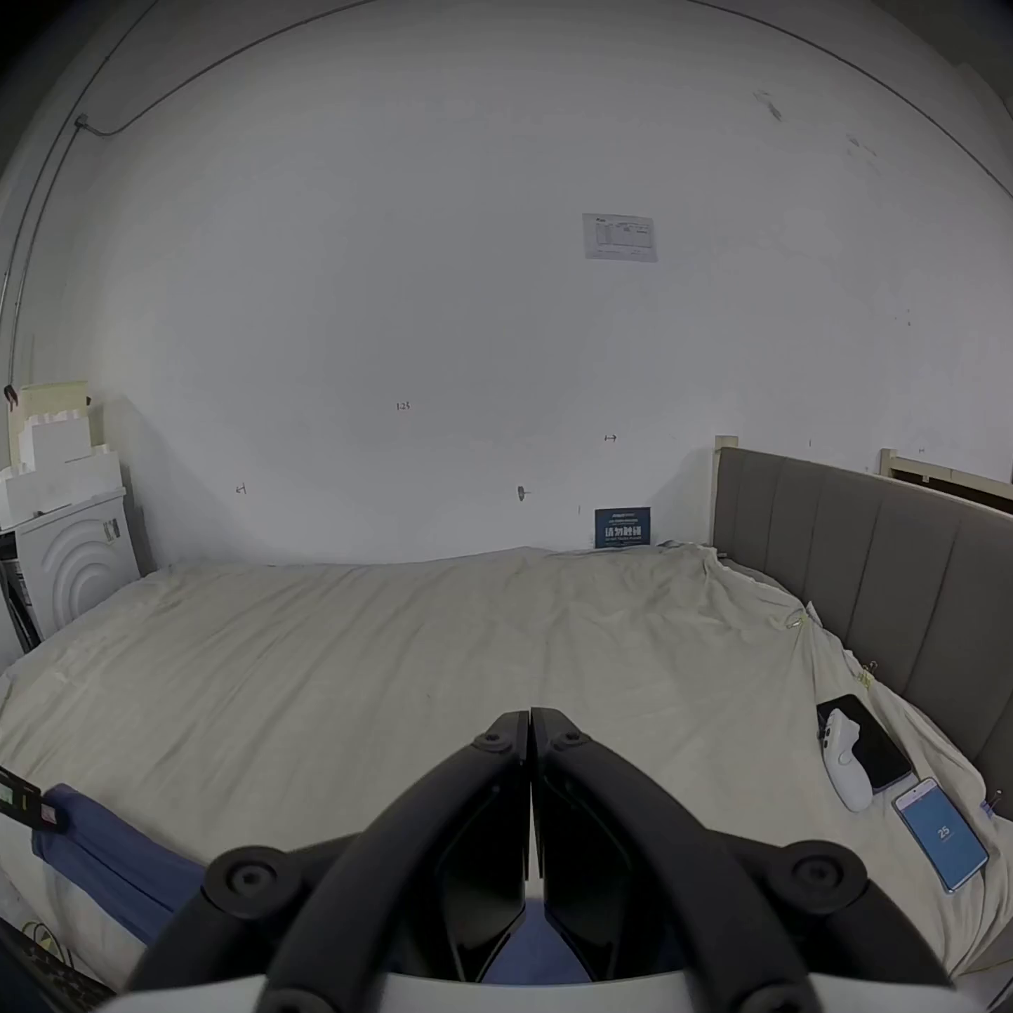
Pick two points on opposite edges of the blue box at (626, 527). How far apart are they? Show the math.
True span ≈ 17.6 cm
Endpoints: (595, 529), (649, 527)
Apparent span = √((649 - 595)² + (529 - 527)²) = 54 px
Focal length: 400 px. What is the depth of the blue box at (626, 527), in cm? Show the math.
Distance = focal length × true span / apparent span = 400 × 17.6 / 54 = 130.4 cm
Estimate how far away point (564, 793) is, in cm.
7.4
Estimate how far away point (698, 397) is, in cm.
112.7
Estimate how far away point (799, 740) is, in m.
0.394
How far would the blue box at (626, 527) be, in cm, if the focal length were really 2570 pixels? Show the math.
Distance = focal length × true span / apparent span = 2570 × 17.6 / 54 = 837.6 cm
